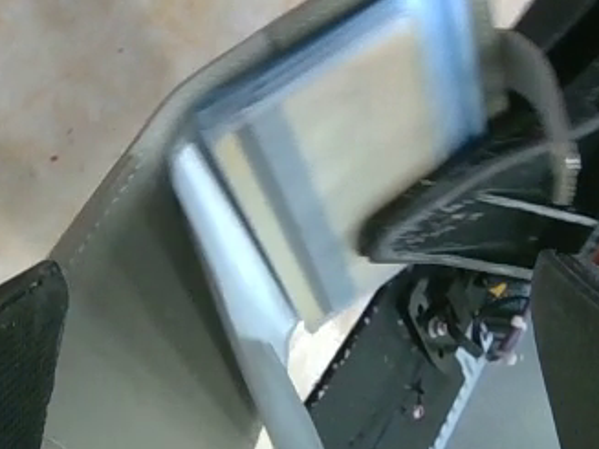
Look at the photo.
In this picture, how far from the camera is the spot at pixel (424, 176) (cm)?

about 22.3 cm

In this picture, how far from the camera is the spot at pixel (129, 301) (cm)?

about 16.9 cm

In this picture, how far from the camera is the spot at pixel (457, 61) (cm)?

about 20.2 cm

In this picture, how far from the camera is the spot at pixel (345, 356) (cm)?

about 45.5 cm

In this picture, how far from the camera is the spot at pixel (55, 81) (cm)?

about 30.5 cm

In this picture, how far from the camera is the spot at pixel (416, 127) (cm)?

about 20.9 cm

